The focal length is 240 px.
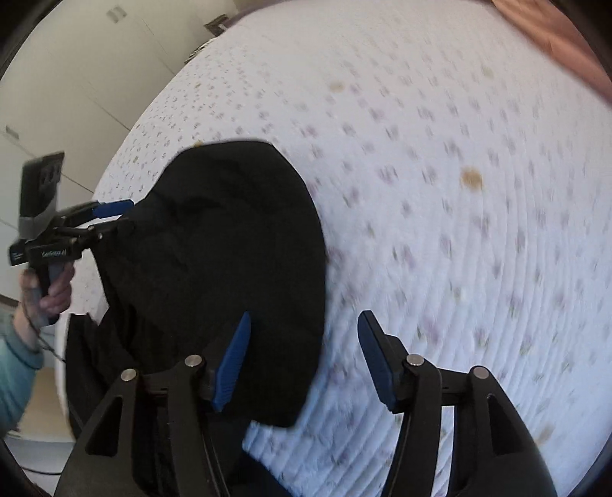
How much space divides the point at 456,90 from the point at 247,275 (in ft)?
1.029

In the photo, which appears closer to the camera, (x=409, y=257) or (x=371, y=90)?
(x=409, y=257)

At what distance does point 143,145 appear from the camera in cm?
38.9

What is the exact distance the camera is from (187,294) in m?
0.157

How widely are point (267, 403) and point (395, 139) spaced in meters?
0.246

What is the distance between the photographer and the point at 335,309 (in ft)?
0.532

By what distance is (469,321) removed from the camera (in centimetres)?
13.0

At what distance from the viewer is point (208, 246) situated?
0.537 ft

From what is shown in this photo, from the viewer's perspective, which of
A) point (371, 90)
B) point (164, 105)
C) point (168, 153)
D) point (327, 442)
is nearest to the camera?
point (327, 442)

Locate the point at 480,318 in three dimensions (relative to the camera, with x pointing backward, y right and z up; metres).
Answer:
(-0.128, 0.122, -0.045)

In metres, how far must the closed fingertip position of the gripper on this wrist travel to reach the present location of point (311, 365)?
0.036

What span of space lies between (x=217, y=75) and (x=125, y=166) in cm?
29.3

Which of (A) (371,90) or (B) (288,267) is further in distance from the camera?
(A) (371,90)

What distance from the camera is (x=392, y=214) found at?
0.174 metres

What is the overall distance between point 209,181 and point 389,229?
14.7 centimetres

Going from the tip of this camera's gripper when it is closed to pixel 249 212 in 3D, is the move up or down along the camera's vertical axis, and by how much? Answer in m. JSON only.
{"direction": "up", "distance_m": 0.067}

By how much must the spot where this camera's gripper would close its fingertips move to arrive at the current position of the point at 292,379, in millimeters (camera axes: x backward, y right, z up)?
(-7, -10, -43)

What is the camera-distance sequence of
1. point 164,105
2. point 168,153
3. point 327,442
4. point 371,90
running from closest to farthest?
point 327,442
point 371,90
point 168,153
point 164,105

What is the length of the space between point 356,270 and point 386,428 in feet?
0.383

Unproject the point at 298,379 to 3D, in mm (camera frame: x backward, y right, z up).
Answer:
(-136, -4, -80)

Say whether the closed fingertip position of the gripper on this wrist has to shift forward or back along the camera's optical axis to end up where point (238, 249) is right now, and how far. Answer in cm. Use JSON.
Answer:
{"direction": "forward", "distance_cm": 3.1}

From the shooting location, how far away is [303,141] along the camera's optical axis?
9.02 inches

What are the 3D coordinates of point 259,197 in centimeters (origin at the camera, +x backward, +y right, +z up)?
(-16.5, -3.3, 4.1)

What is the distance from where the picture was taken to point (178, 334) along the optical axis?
0.150m

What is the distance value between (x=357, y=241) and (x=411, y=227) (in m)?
0.044

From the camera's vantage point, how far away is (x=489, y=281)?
0.133 m
